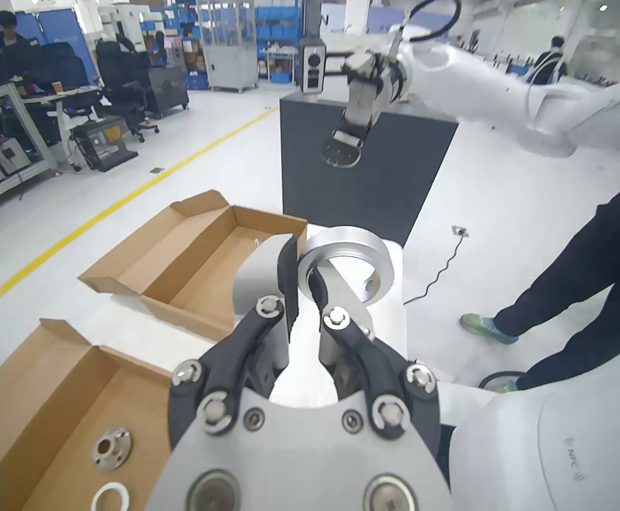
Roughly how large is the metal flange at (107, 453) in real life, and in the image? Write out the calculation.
Physical size ≈ 5.8 cm
Endpoints: (95, 466), (130, 432)
Size in the image = √((130 − 95)² + (466 − 432)²) = 49 px
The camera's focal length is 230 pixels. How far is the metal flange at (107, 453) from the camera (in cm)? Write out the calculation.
Depth = focal length × physical size ÷ size in the image = 230 × 5.8 ÷ 49 = 27.2 cm
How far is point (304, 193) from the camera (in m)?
1.285
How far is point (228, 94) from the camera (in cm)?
495.2
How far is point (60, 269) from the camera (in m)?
1.427
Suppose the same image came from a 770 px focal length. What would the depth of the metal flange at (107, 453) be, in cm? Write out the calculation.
Depth = focal length × physical size ÷ size in the image = 770 × 5.8 ÷ 49 = 91.1 cm
